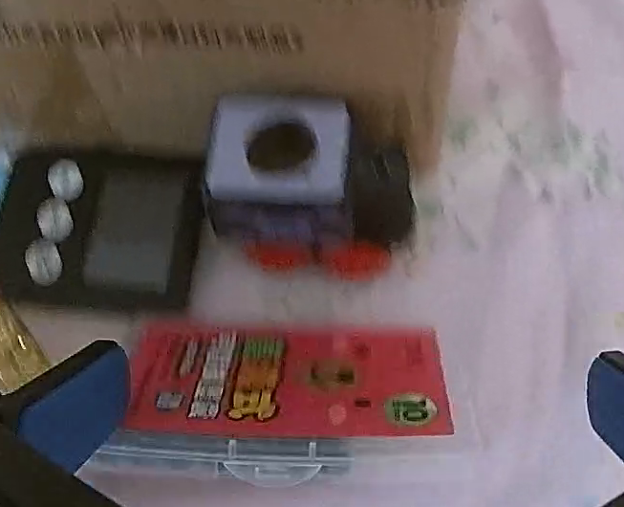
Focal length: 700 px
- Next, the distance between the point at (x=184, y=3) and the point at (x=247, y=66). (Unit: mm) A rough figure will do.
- 24 mm
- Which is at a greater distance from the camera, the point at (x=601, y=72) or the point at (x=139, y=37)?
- the point at (x=601, y=72)
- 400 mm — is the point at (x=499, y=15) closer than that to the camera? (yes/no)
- yes
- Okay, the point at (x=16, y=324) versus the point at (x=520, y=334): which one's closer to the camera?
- the point at (x=16, y=324)
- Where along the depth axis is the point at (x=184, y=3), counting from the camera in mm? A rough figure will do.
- 152 mm
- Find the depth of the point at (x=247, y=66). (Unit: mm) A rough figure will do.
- 169 mm
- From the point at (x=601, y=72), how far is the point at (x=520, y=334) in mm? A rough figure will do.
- 102 mm
